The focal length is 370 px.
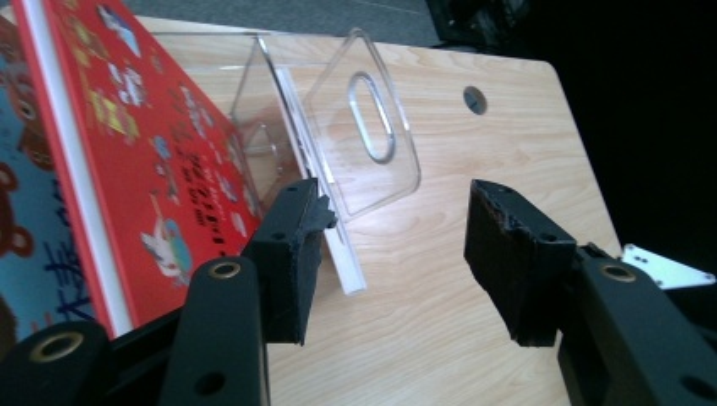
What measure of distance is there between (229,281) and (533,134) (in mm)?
647

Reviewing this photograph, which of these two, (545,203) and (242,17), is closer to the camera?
(545,203)

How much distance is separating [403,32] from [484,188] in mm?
1614

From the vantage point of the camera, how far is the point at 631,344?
0.172ft

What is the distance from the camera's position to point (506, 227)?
0.085m

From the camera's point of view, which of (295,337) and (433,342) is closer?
(295,337)

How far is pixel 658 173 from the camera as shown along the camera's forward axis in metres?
1.034

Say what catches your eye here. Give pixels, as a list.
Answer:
- clear acrylic stand (359, 127)
- red picture book (134, 159)

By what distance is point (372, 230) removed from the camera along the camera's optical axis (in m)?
0.418

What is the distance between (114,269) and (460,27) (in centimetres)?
187.6

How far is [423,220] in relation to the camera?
456 mm

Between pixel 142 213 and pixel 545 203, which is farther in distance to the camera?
pixel 545 203

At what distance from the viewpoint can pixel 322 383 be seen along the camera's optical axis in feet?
1.136

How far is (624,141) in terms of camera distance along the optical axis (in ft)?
3.718

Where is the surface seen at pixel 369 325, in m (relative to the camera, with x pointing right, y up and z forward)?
(0.012, -0.129, 0.384)

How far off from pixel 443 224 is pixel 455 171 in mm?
83

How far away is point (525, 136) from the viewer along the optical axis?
0.602m

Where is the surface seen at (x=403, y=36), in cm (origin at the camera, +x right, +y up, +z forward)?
(18.8, 69.7, 153.4)
